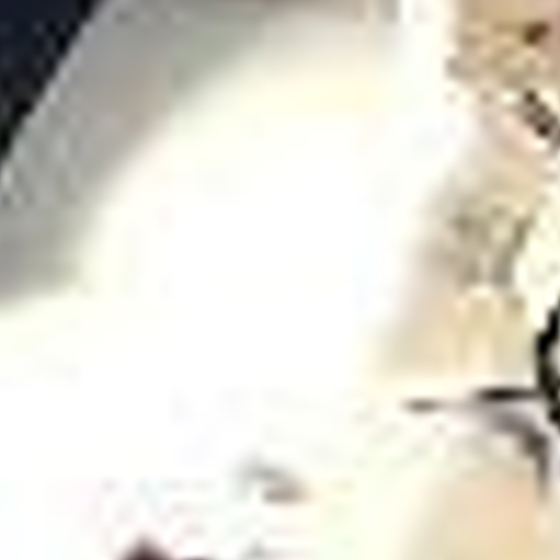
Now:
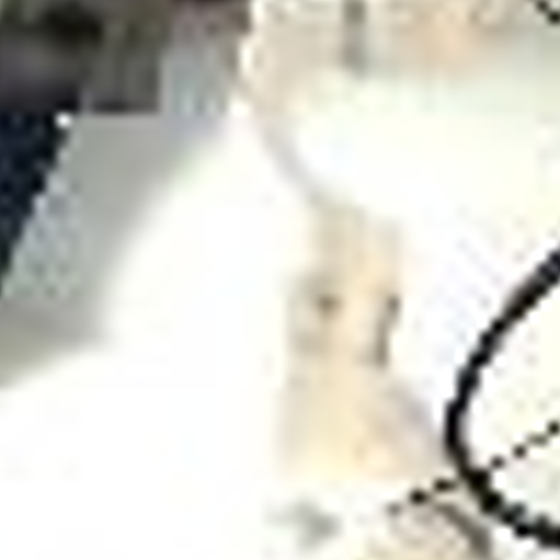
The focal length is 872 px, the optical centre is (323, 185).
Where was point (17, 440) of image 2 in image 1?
out of view
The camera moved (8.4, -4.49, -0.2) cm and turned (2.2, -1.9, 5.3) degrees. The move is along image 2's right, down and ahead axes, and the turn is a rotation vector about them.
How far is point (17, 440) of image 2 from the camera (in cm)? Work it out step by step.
Match in image 1: out of view, so can't triangulate
Depth by eye ~ 275.6 cm
